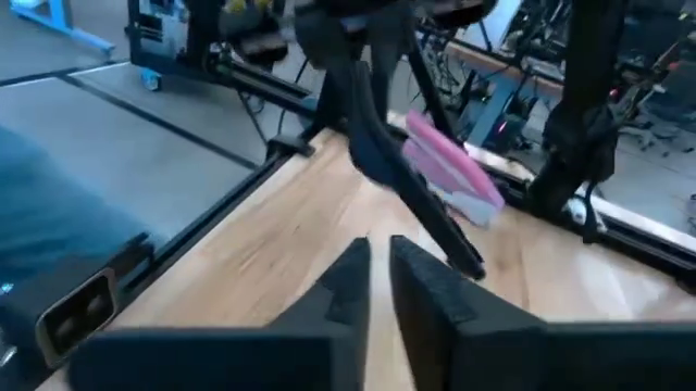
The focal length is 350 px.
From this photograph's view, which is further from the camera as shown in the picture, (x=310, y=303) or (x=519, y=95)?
(x=519, y=95)

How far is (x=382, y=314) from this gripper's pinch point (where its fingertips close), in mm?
205

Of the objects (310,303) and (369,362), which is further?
(369,362)

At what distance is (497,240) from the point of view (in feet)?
1.438

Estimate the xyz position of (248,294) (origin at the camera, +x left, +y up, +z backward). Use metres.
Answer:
(0.077, -0.076, -0.272)

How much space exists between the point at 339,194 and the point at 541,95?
164.7 centimetres

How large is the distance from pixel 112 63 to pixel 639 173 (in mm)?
4194

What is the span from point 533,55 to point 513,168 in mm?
1461

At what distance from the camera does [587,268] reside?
44.5 centimetres

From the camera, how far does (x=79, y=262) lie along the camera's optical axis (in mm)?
206

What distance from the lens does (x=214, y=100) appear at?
85.66 inches

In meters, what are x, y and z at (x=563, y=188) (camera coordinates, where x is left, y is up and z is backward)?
(-0.303, 0.012, -0.495)

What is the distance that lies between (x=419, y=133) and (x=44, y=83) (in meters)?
2.219

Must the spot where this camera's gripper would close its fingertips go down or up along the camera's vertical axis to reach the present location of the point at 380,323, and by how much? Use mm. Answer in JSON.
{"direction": "down", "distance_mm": 85}

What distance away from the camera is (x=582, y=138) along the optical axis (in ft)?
1.471

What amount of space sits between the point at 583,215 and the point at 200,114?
77.38 inches

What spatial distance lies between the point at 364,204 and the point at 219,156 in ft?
4.920

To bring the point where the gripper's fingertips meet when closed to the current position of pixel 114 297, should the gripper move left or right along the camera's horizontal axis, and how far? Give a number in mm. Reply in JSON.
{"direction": "left", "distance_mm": 160}

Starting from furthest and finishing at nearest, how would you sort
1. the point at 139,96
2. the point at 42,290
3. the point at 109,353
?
the point at 139,96, the point at 42,290, the point at 109,353

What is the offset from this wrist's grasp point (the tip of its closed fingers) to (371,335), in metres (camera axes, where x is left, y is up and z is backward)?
(-0.007, -0.090, -0.167)

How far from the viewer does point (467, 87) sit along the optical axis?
192.6cm

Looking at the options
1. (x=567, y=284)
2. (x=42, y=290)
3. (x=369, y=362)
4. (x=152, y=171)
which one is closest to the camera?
(x=42, y=290)

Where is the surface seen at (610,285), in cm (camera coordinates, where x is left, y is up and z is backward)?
(-32.3, -10.9, -43.2)

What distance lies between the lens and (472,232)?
1.436 feet

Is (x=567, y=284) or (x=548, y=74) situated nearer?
(x=567, y=284)

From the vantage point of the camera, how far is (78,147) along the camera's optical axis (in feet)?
4.962

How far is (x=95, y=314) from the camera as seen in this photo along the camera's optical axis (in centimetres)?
21.1
